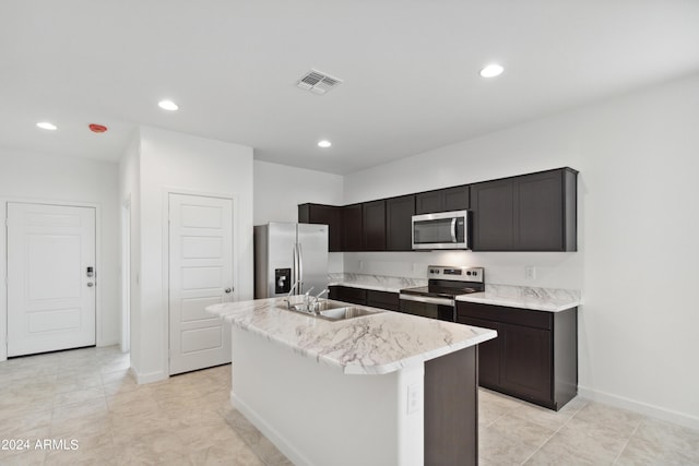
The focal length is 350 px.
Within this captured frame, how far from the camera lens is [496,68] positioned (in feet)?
8.47

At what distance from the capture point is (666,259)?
2.82 meters

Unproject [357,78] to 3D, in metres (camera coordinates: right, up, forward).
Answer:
(0.06, 1.20, 2.74)

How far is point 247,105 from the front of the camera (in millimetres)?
3240

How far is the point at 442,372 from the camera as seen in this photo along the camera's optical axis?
189 cm

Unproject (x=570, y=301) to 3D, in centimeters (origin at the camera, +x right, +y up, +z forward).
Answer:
(197, -61, 315)

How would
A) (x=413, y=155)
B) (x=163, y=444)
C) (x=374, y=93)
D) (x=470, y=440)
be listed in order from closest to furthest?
1. (x=470, y=440)
2. (x=163, y=444)
3. (x=374, y=93)
4. (x=413, y=155)

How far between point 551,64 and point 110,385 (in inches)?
193

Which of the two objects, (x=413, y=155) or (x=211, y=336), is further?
(x=413, y=155)

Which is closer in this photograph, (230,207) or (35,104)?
(35,104)

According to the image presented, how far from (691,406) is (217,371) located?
4.32 m

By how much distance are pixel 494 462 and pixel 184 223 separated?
3650 mm

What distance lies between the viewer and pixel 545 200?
128 inches

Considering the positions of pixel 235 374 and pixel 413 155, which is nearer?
pixel 235 374

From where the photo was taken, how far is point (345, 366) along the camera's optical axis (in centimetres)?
148

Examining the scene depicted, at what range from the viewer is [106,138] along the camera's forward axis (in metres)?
4.16

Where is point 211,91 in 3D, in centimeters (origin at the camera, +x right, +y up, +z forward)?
(-115, 118, 295)

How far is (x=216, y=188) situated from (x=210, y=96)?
1.39 metres

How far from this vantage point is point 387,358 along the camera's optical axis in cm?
155

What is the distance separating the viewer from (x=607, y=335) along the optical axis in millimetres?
3121

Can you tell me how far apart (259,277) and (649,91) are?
4348mm

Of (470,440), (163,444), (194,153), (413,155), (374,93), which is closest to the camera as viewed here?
(470,440)

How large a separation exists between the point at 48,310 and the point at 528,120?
21.3 ft
